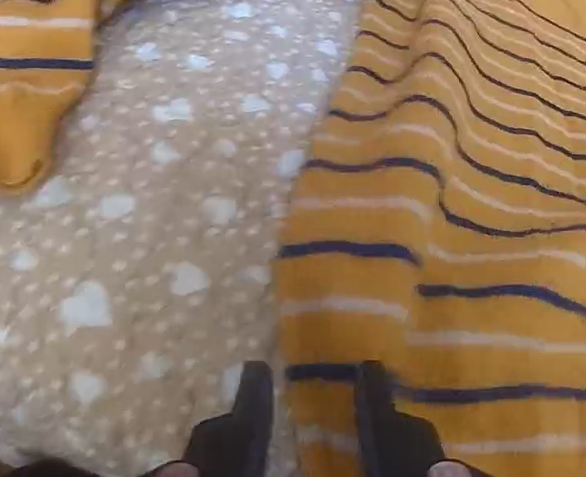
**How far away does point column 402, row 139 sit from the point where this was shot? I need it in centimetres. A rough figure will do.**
Roughly 20 centimetres.

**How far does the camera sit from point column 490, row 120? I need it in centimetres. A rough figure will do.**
Roughly 26 centimetres.

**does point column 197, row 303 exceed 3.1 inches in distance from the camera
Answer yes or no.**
Yes.

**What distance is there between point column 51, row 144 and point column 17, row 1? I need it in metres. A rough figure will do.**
Roughly 0.09 metres.

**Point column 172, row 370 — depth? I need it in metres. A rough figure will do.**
Roughly 0.17 metres.

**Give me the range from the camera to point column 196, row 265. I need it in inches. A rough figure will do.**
Roughly 7 inches.

